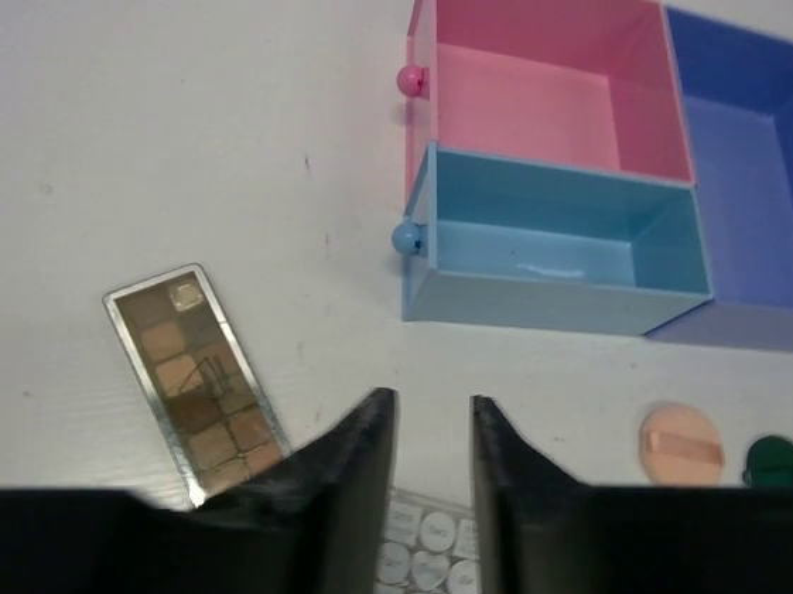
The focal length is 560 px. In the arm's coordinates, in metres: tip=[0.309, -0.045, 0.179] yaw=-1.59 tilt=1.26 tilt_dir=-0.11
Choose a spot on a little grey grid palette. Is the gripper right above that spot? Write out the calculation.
Little grey grid palette: at (429, 583)
Spot straight below the gripper: (358, 482)
Offset right in the image ≈ 0.039 m
Offset up in the image ≈ -0.051 m
Image right, in the arm's axes = (cos(yaw), sin(yaw)) = (cos(-1.59), sin(-1.59)) = (-0.019, -1.000)
Image up, in the arm's axes = (-sin(yaw), cos(yaw)) = (1.000, -0.019)
Move = offset right · image right + offset up · image up = 0.039 · (-0.019, -1.000) + (-0.051) · (1.000, -0.019) = (-0.052, -0.038) m
New position = tip + move = (0.309, -0.045) + (-0.052, -0.038) = (0.257, -0.083) m
Distance to move = √((-0.052)² + (-0.038)²) = 0.064 m
Lined up (within 0.02 m)? 0.064 ≥ 0.02, so no
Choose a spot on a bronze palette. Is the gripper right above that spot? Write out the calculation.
Bronze palette: at (221, 430)
Spot straight below the gripper: (358, 482)
Offset right in the image ≈ -0.071 m
Offset up in the image ≈ 0.022 m
Image right, in the arm's axes = (cos(yaw), sin(yaw)) = (cos(-1.59), sin(-1.59)) = (-0.019, -1.000)
Image up, in the arm's axes = (-sin(yaw), cos(yaw)) = (1.000, -0.019)
Move = offset right · image right + offset up · image up = -0.071 · (-0.019, -1.000) + 0.022 · (1.000, -0.019) = (0.023, 0.071) m
New position = tip + move = (0.309, -0.045) + (0.023, 0.071) = (0.332, 0.026) m
Distance to move = √(0.023² + 0.071²) = 0.075 m
Lined up (within 0.02 m)? 0.075 ≥ 0.02, so no
